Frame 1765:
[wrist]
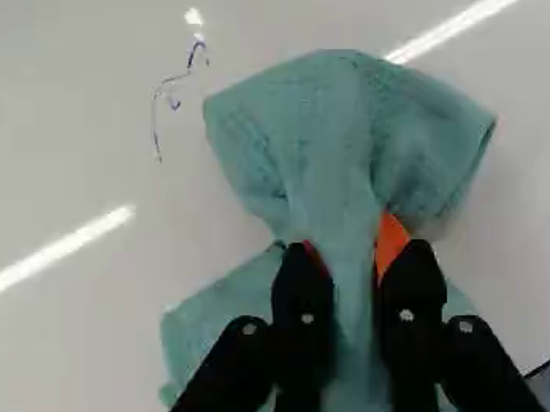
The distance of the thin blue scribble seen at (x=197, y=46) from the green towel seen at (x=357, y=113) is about 6.5 in.
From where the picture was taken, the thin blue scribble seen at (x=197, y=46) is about 10.2 in away.
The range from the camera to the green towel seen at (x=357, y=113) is 5.4 in.
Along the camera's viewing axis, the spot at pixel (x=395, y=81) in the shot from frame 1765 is 5.6 in out.
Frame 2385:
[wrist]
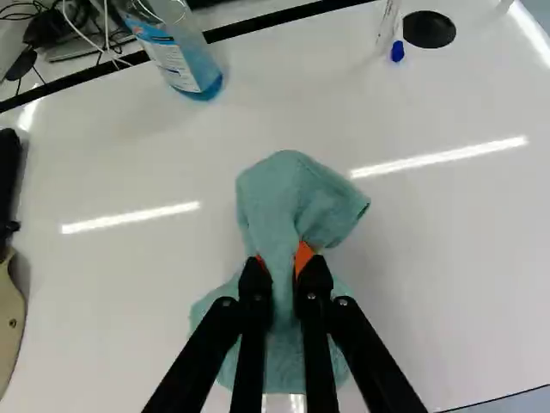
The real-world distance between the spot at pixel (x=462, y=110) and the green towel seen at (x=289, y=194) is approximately 12.4 in.
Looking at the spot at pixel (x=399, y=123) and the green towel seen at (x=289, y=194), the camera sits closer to the green towel seen at (x=289, y=194).
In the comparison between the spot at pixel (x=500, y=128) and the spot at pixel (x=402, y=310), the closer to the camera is the spot at pixel (x=402, y=310).
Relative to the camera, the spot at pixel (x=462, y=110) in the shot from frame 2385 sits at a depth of 11.2 in.
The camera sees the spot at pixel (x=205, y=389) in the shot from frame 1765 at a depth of 4.6 in.
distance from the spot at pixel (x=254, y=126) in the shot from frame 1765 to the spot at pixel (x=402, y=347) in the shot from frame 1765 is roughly 3.9 in
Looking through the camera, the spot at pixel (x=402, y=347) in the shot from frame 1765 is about 4.5 in away.
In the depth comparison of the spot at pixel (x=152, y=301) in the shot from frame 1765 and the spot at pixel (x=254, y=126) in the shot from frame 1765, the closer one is the spot at pixel (x=254, y=126) in the shot from frame 1765.
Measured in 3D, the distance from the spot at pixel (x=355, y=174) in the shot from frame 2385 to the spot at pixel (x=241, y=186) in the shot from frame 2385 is 7.2 in.
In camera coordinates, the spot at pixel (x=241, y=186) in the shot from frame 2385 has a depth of 6.1 in.
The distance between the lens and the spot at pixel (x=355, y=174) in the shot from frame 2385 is 11.0 in.
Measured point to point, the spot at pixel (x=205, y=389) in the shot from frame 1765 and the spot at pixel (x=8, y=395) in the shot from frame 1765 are 8.2 in apart.
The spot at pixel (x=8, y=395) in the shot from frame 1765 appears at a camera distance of 10.4 in.
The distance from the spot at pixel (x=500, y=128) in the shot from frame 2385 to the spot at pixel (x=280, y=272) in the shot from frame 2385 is 14.4 in.
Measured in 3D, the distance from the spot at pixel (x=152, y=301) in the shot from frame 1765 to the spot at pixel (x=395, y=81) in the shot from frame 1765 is 7.3 in.
